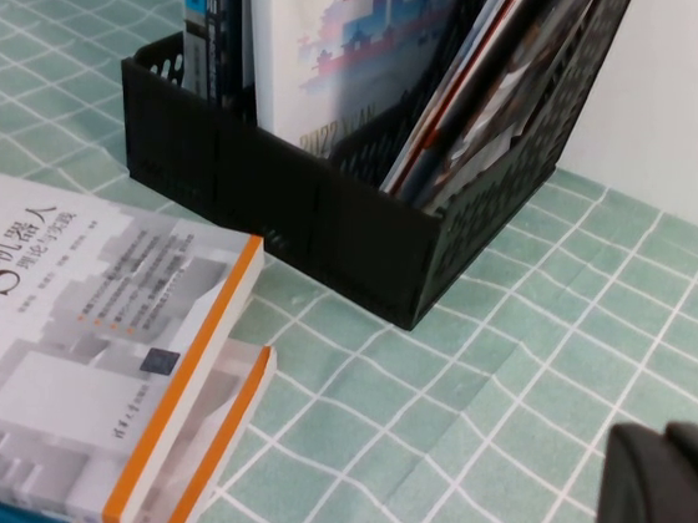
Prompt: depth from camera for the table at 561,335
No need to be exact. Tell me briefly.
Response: Roughly 488 millimetres.

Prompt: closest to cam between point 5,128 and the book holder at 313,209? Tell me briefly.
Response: It looks like the book holder at 313,209 is nearer.

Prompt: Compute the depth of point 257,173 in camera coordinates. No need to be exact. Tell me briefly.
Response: The depth is 471 millimetres.

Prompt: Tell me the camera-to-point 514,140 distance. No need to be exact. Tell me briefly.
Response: I'd say 491 millimetres.

